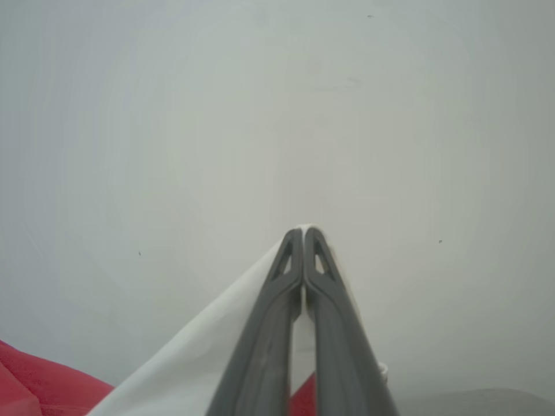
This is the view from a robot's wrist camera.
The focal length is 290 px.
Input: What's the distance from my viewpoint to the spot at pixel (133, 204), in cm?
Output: I'd estimate 56.2 centimetres.
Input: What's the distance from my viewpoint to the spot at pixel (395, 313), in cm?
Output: I'd estimate 49.9 centimetres.
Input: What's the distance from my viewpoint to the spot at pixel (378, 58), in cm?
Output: I'd estimate 46.6 centimetres.
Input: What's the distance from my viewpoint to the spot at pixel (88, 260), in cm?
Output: I'd estimate 58.8 centimetres.
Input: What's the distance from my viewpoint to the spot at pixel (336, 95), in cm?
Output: I'd estimate 48.3 centimetres.
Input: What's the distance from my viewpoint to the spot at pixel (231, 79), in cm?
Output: I'd estimate 51.1 centimetres.
